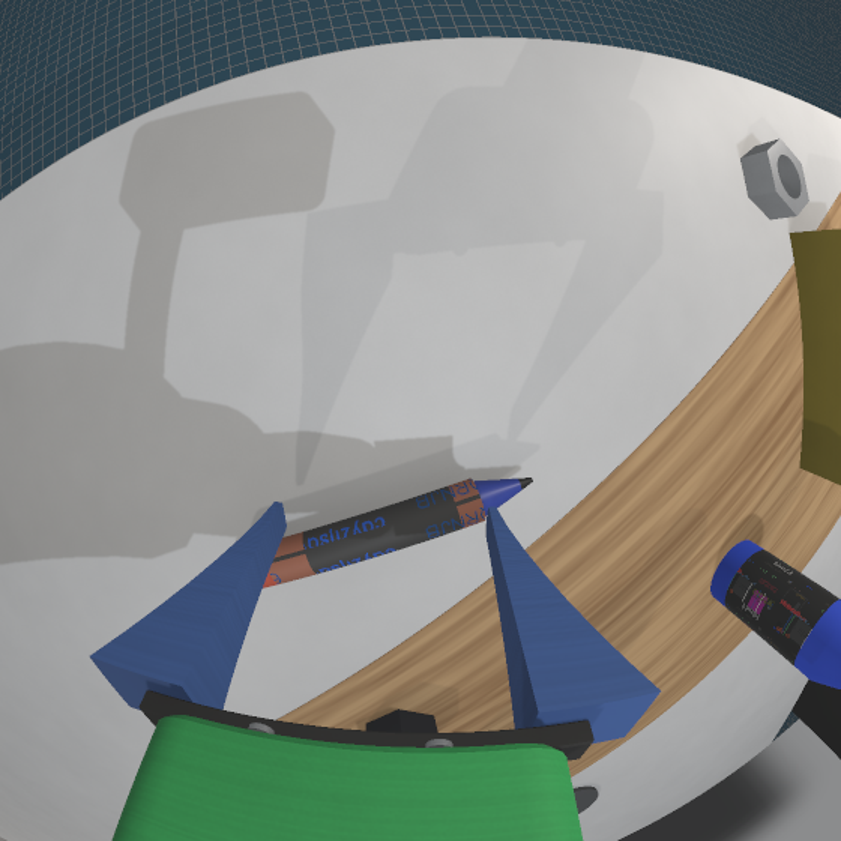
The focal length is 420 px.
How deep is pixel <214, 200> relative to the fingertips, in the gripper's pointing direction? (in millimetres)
27 mm

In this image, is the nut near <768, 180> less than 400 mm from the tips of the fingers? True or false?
True

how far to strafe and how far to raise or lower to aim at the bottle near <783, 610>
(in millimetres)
207 mm right and 64 mm down

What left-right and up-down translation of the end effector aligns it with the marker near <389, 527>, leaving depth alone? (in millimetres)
2 mm right and 4 mm down

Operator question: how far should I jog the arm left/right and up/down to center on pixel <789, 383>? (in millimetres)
234 mm right and 36 mm up

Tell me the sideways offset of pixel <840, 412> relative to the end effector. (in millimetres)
261 mm right

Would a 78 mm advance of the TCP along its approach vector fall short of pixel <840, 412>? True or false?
False

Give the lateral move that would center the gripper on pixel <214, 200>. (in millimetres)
62 mm left

